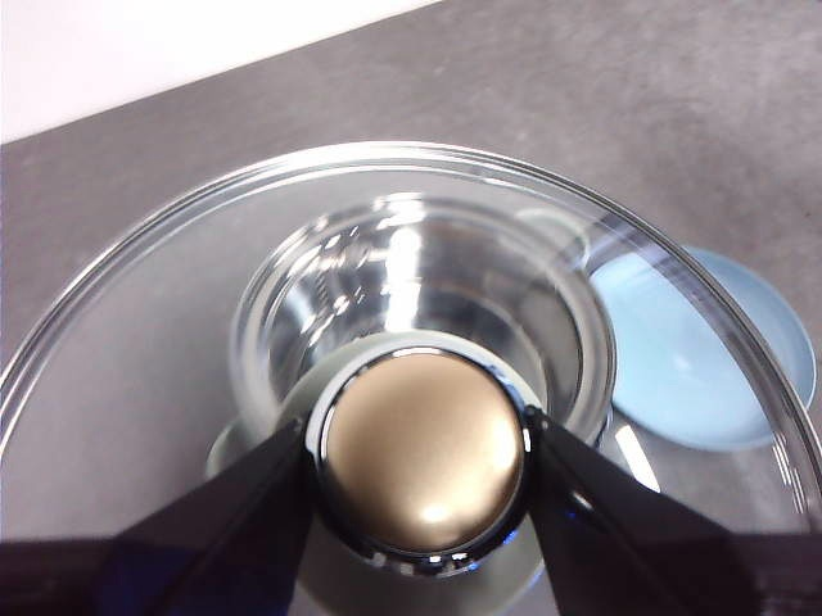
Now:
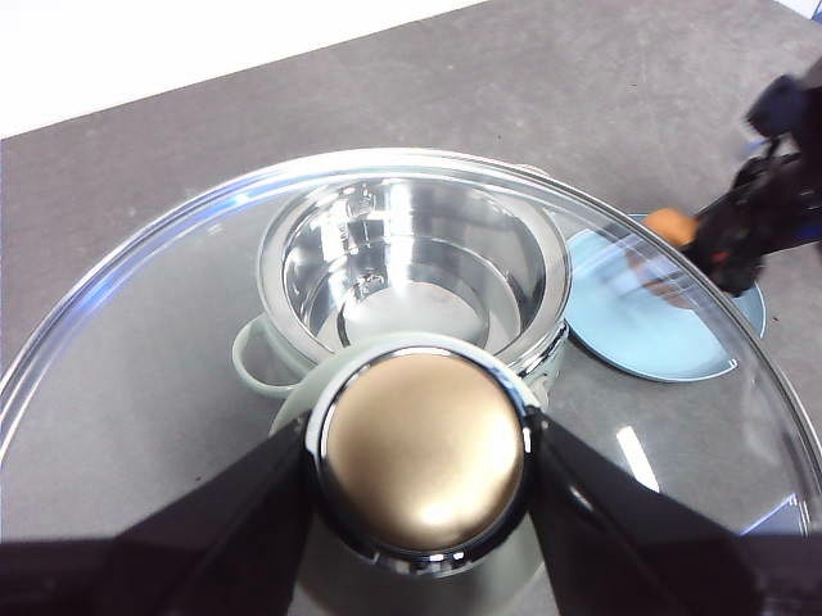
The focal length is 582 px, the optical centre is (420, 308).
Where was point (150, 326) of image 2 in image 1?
[107, 405]
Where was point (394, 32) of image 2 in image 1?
[374, 30]
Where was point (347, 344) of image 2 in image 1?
hidden
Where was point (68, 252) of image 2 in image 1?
[6, 312]
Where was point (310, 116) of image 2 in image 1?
[283, 133]
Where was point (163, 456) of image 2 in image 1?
hidden
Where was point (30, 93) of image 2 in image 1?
out of view
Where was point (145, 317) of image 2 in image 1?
[100, 393]
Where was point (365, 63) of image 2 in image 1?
[343, 67]
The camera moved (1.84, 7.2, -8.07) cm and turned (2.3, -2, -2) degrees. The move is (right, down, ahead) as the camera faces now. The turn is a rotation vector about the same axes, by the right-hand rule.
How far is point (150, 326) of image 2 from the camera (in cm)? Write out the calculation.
In image 1: (107, 405)
Lens distortion: small
Corrected for the turn = (107, 405) rotated by (-2.3, 2, 2) degrees = (127, 417)
Shift in y = 417 − 326 = 91 px
Pixels from centre = 417 − 308 = 109 px
Depth = (focal length × move down − pixels from centre × move ahead) ÷ shift = (582 × 7.2 − 109 × (-8.07)) ÷ 91 = (4190.4 − (-879.63)) ÷ 91 = 5070.03 ÷ 91 = 55.7 cm
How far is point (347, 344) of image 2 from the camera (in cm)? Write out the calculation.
In image 1: hidden, so can't triangulate
Estimated depth ≈ 50.5 cm
